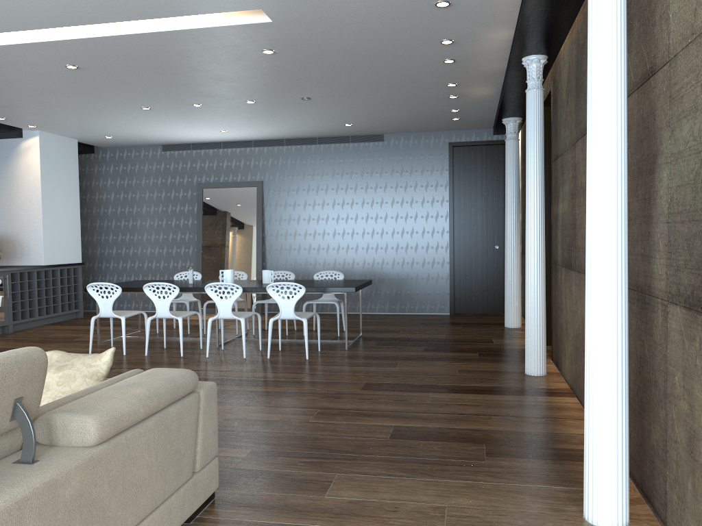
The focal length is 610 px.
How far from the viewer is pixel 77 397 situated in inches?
94.3

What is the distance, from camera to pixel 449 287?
9.98 meters

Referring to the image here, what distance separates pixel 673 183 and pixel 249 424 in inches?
120

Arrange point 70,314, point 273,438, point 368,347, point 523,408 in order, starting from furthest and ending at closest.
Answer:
point 70,314 > point 368,347 > point 523,408 > point 273,438

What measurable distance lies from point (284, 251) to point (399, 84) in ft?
14.5

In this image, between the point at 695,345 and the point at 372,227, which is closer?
the point at 695,345

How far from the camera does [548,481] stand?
318 cm

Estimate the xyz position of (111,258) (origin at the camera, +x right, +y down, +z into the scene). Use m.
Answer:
(-4.38, -0.08, 11.11)

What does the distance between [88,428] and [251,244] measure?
850cm

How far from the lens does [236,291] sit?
7.11 metres

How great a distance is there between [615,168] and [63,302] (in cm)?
945

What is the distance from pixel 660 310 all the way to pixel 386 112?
20.3ft

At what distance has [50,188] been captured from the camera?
9487mm

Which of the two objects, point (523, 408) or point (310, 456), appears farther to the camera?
point (523, 408)

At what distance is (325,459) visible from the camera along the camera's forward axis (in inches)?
140

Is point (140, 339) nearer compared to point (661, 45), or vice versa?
point (661, 45)

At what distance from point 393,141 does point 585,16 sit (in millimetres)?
5826

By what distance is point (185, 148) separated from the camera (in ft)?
35.8

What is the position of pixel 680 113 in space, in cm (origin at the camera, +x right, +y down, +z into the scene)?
(130, -59, 240)

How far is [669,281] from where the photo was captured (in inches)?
100

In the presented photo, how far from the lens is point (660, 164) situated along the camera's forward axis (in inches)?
104

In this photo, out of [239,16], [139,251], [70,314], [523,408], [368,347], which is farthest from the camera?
[139,251]

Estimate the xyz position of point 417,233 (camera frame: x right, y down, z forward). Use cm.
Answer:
(109, -48, 1004)
